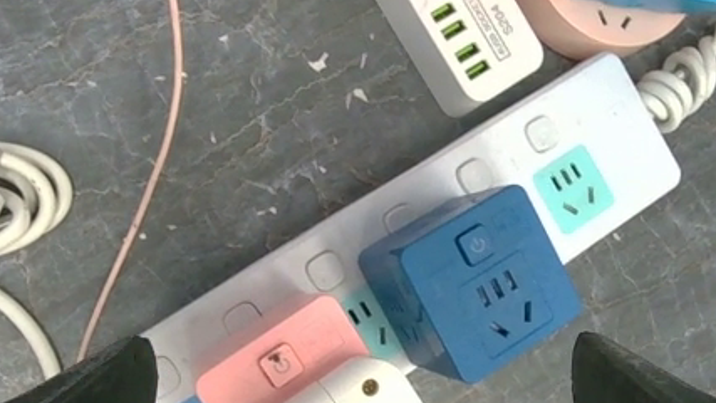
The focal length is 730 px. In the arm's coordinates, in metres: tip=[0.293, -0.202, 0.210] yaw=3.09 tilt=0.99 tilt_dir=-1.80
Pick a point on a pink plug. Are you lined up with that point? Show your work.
Pink plug: at (287, 351)
Spot straight below the gripper: (286, 342)
Offset right in the picture ≈ 0.000 m
Offset up in the picture ≈ -0.003 m
Picture right, in the arm's axes = (cos(yaw), sin(yaw)) = (cos(3.09), sin(3.09)) = (-0.999, 0.052)
Picture up, in the arm's axes = (-sin(yaw), cos(yaw)) = (-0.052, -0.999)
Move = offset right × picture right + offset up × picture up = 0.000 × (-0.999, 0.052) + (-0.003) × (-0.052, -0.999) = (0.000, 0.003) m
Goal = tip + move = (0.293, -0.202) + (0.000, 0.003) = (0.293, -0.199) m
Distance to move = √(0.000² + 0.003²) = 0.003 m
Lined up (within 0.02 m)? 0.003 < 0.02, so yes
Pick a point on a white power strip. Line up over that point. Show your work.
White power strip: at (465, 32)
Spot straight below the gripper: (286, 342)
Offset right in the picture ≈ 0.092 m
Offset up in the picture ≈ 0.143 m
Picture right, in the arm's axes = (cos(yaw), sin(yaw)) = (cos(3.09), sin(3.09)) = (-0.999, 0.052)
Picture up, in the arm's axes = (-sin(yaw), cos(yaw)) = (-0.052, -0.999)
Move = offset right × picture right + offset up × picture up = 0.092 × (-0.999, 0.052) + 0.143 × (-0.052, -0.999) = (-0.099, -0.138) m
Goal = tip + move = (0.293, -0.202) + (-0.099, -0.138) = (0.194, -0.340) m
Distance to move = √((-0.099)² + (-0.138)²) = 0.170 m
Lined up before the move (within 0.02 m)? 0.170 ≥ 0.02, so no
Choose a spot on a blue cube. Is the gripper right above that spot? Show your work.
Blue cube: at (465, 272)
Spot straight below the gripper: (286, 342)
Offset right in the picture ≈ 0.068 m
Offset up in the picture ≈ 0.026 m
Picture right, in the arm's axes = (cos(yaw), sin(yaw)) = (cos(3.09), sin(3.09)) = (-0.999, 0.052)
Picture up, in the arm's axes = (-sin(yaw), cos(yaw)) = (-0.052, -0.999)
Move = offset right × picture right + offset up × picture up = 0.068 × (-0.999, 0.052) + 0.026 × (-0.052, -0.999) = (-0.069, -0.022) m
Goal = tip + move = (0.293, -0.202) + (-0.069, -0.022) = (0.224, -0.224) m
Distance to move = √((-0.069)² + (-0.022)²) = 0.072 m
Lined up (within 0.02 m)? 0.072 ≥ 0.02, so no
